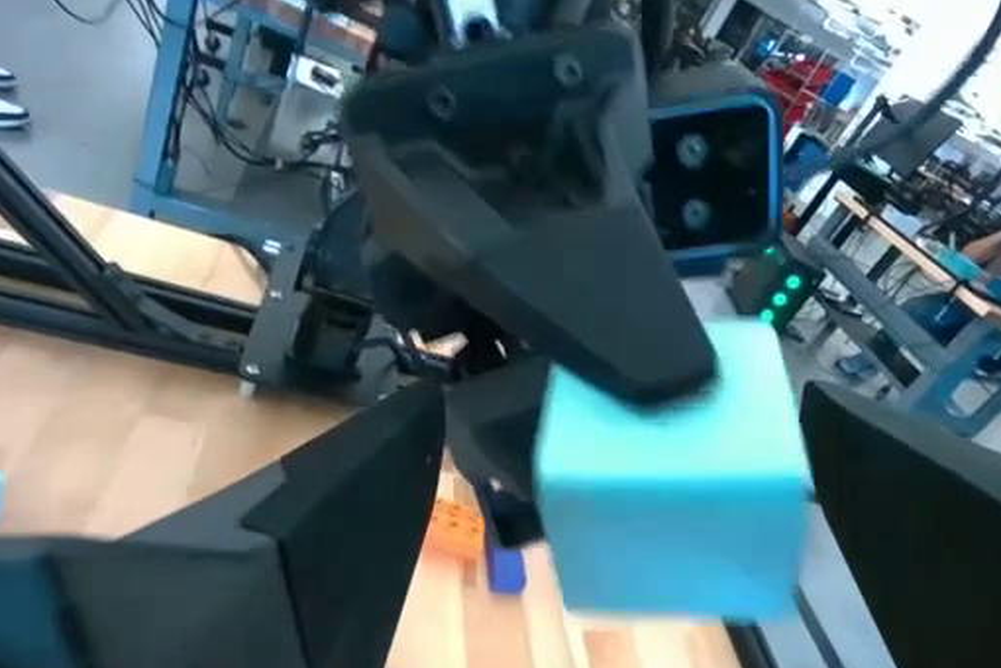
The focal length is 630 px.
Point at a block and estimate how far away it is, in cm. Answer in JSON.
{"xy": [674, 484], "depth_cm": 8.4}
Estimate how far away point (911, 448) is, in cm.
8.1
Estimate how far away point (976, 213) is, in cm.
364.7
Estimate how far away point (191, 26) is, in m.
1.455
